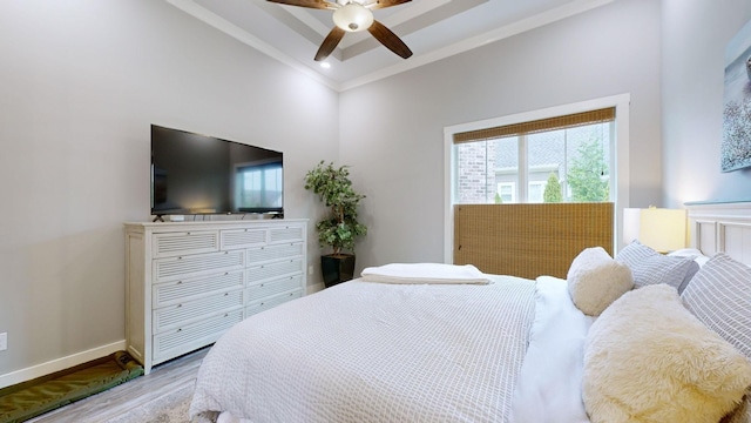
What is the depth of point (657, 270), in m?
1.297
